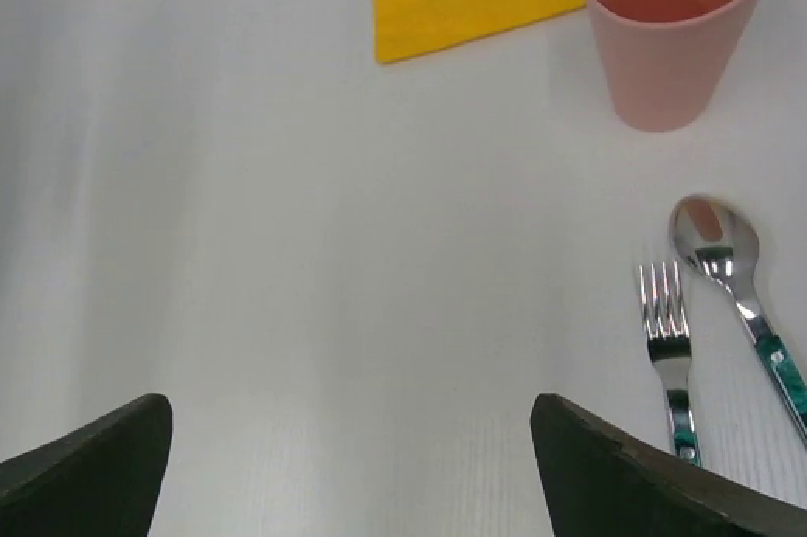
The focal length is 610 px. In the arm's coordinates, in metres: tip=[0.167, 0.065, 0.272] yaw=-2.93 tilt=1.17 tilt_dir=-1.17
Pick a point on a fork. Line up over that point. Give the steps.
Fork: pixel (663, 306)
Spot straight below the gripper: (516, 445)
Gap right in the image ~ 0.093 m
Gap up in the image ~ 0.082 m
Image right, in the arm's axes = (cos(yaw), sin(yaw)) = (cos(-2.93), sin(-2.93)) = (-0.978, -0.210)
Image up, in the arm's axes = (-sin(yaw), cos(yaw)) = (0.210, -0.978)
Move = gap right * image right + gap up * image up = 0.093 * (-0.978, -0.210) + 0.082 * (0.210, -0.978) = (-0.074, -0.100) m
Goal = tip + move = (0.167, 0.065) + (-0.074, -0.100) = (0.093, -0.035) m
Distance to move = sqrt((-0.074)**2 + (-0.100)**2) = 0.124 m
Already lined up (within 0.02 m)? 0.124 >= 0.02, so no
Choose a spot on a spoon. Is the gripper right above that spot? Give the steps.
Spoon: pixel (714, 239)
Spot straight below the gripper: (516, 445)
Gap right in the image ~ 0.125 m
Gap up in the image ~ 0.117 m
Image right, in the arm's axes = (cos(yaw), sin(yaw)) = (cos(-2.93), sin(-2.93)) = (-0.978, -0.210)
Image up, in the arm's axes = (-sin(yaw), cos(yaw)) = (0.210, -0.978)
Move = gap right * image right + gap up * image up = 0.125 * (-0.978, -0.210) + 0.117 * (0.210, -0.978) = (-0.098, -0.141) m
Goal = tip + move = (0.167, 0.065) + (-0.098, -0.141) = (0.069, -0.076) m
Distance to move = sqrt((-0.098)**2 + (-0.141)**2) = 0.172 m
Lined up (within 0.02 m)? 0.172 >= 0.02, so no
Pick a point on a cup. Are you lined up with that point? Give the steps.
Cup: pixel (669, 0)
Spot straight below the gripper: (516, 445)
Gap right in the image ~ 0.112 m
Gap up in the image ~ 0.247 m
Image right, in the arm's axes = (cos(yaw), sin(yaw)) = (cos(-2.93), sin(-2.93)) = (-0.978, -0.210)
Image up, in the arm's axes = (-sin(yaw), cos(yaw)) = (0.210, -0.978)
Move = gap right * image right + gap up * image up = 0.112 * (-0.978, -0.210) + 0.247 * (0.210, -0.978) = (-0.058, -0.265) m
Goal = tip + move = (0.167, 0.065) + (-0.058, -0.265) = (0.109, -0.200) m
Distance to move = sqrt((-0.058)**2 + (-0.265)**2) = 0.271 m
Lined up (within 0.02 m)? 0.271 >= 0.02, so no
